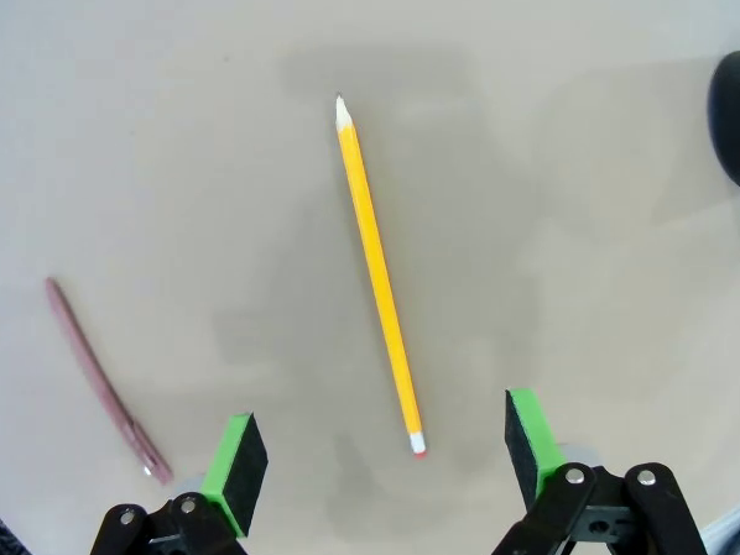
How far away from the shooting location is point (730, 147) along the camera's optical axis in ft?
0.563

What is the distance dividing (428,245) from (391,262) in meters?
0.019

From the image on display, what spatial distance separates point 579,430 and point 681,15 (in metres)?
0.240

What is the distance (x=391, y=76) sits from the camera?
18.1 cm

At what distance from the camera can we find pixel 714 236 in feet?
0.647

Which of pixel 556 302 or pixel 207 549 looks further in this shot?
pixel 556 302

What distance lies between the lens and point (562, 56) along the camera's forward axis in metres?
0.175

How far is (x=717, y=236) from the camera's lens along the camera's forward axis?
0.647 ft

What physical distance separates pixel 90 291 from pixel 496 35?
0.240 meters

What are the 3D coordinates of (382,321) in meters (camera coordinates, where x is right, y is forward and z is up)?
(0.006, 0.207, -0.021)

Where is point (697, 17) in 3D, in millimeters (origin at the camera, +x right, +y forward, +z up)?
(173, 163, 139)

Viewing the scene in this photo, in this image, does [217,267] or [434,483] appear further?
[434,483]

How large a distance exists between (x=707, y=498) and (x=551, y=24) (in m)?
0.361

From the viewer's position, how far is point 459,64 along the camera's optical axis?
0.179 metres

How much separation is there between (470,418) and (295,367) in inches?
3.82

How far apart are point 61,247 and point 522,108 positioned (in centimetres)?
24.4

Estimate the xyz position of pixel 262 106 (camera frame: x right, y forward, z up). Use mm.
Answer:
(-47, 185, 75)

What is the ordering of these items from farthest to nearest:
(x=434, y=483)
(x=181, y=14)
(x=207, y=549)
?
(x=434, y=483)
(x=181, y=14)
(x=207, y=549)

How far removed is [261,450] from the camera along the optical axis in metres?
0.139

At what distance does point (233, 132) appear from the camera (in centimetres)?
18.8

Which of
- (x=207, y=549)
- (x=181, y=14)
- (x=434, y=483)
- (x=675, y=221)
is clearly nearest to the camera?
(x=207, y=549)

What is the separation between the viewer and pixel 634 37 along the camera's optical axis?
0.170 metres
